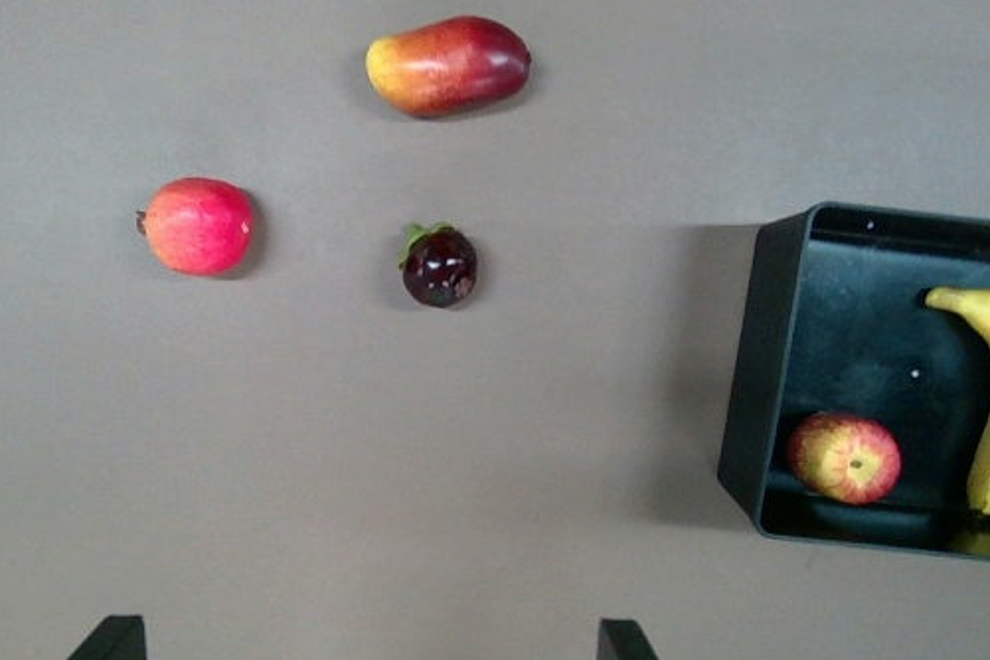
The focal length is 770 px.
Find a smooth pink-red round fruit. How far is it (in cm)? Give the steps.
Position in the image: (196, 226)
Edges: (139, 225), (253, 225)
Apparent span = 253 − 139 = 114 px
Actual span ≈ 8.5 cm
Depth = focal length × actual span ÷ apparent span = 770 × 8.5 ÷ 114 = 57.4 cm
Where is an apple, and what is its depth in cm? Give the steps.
Position in the image: (840, 453)
Edges: (831, 496), (858, 415)
Apparent span = √((858 − 831)² + (496 − 415)²) = 85 px
Actual span ≈ 6.5 cm
Depth = focal length × actual span ÷ apparent span = 770 × 6.5 ÷ 85 = 58.9 cm
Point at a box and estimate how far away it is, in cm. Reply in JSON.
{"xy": [840, 334], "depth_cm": 63.2}
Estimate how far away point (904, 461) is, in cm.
64.7
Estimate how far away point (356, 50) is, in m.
0.606
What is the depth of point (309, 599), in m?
0.677
